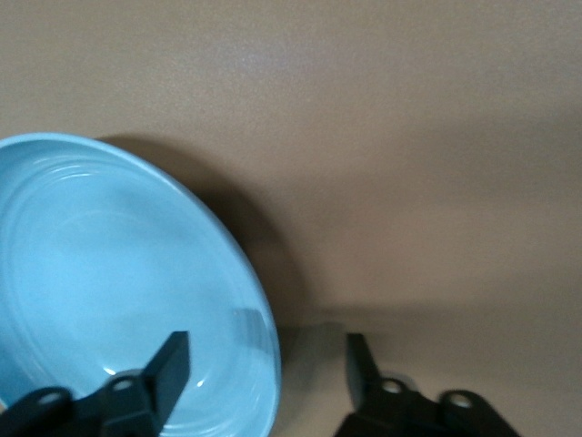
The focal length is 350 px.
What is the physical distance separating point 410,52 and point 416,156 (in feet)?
0.121

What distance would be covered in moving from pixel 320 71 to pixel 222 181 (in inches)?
2.47

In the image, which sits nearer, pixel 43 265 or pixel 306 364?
pixel 306 364

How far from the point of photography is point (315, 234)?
15.4 cm

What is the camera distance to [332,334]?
16.6 cm

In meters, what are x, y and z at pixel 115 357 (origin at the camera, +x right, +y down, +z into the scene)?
(-0.105, 0.081, 0.206)

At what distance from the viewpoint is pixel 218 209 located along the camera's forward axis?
163 mm

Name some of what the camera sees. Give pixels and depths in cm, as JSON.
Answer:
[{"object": "plate", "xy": [108, 274], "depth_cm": 18.8}]

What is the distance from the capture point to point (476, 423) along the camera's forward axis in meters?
0.093

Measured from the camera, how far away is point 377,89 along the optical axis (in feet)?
0.429

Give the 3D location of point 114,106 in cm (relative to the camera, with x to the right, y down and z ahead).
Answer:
(-8.3, -5.2, 16.2)

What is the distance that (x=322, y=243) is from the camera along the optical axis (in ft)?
0.507

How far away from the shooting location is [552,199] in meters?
0.126

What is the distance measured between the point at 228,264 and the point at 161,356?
0.047 m

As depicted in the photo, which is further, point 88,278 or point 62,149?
point 88,278

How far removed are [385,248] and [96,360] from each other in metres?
0.184

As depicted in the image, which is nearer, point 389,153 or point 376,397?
point 376,397

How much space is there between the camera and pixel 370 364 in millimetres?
125
